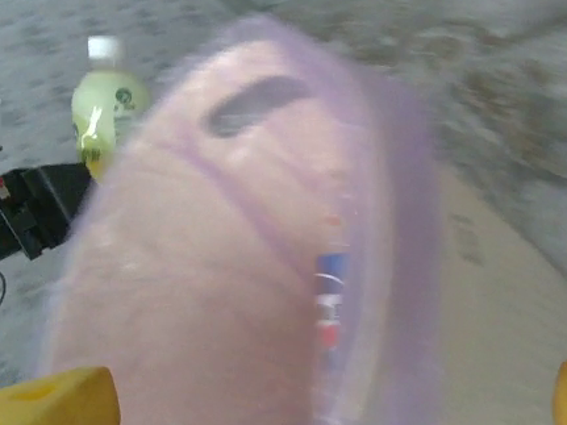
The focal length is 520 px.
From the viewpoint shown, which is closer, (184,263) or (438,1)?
(184,263)

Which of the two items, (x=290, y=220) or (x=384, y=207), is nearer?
(x=384, y=207)

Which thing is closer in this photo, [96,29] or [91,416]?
[91,416]

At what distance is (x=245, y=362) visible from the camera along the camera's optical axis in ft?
1.280

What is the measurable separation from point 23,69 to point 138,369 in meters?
0.569

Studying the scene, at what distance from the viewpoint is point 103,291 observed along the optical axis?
36.3 cm

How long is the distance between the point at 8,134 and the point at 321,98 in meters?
0.674

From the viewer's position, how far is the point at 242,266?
40.2cm

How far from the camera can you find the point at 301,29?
32.05 inches

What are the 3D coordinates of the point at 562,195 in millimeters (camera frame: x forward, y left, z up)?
(420, -239, 14)

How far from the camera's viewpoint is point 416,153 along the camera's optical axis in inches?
7.17

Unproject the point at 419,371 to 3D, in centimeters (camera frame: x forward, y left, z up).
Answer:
(16.1, -4.3, -5.1)

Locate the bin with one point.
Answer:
(303, 273)

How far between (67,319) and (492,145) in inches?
15.54

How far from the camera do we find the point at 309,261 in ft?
1.333

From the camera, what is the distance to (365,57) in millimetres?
674

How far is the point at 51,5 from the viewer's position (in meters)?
0.767

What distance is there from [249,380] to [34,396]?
0.317 metres
